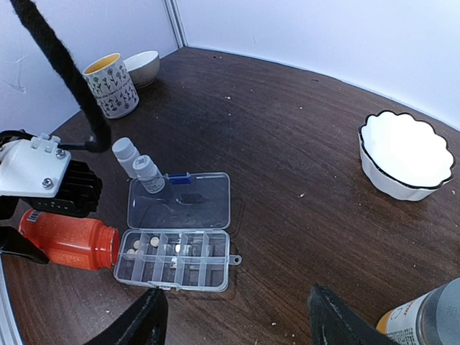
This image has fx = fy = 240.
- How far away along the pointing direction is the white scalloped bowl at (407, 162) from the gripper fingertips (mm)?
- 201 millimeters
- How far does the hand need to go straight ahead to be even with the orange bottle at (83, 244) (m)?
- 0.082 meters
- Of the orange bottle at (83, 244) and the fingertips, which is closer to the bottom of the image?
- The fingertips
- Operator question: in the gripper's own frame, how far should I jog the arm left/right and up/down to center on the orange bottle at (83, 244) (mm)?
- Left: 139 millimeters, down: 50 millimeters
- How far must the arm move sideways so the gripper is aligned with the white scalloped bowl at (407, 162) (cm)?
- Right: 24.2 centimeters
